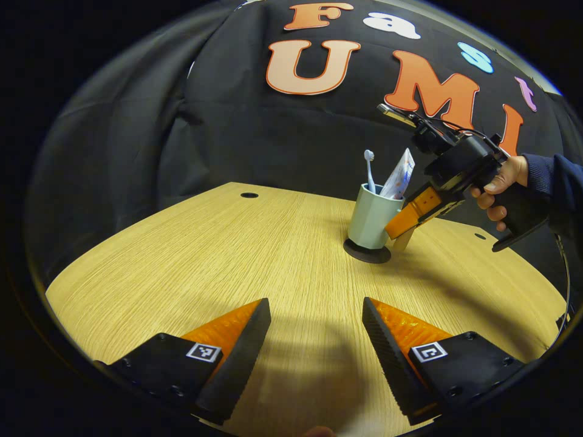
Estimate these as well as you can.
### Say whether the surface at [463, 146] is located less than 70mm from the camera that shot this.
No.

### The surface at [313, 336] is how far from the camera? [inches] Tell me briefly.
The surface at [313, 336] is at a depth of 6in.

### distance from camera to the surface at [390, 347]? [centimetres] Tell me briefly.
In this image, the depth of the surface at [390, 347] is roughly 7cm.

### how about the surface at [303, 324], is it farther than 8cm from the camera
Yes.

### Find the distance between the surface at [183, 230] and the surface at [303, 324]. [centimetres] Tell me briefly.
A straight line from the surface at [183, 230] to the surface at [303, 324] would be 29cm long.

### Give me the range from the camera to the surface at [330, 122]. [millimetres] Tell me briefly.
Seen from the camera, the surface at [330, 122] lies at a depth of 554mm.

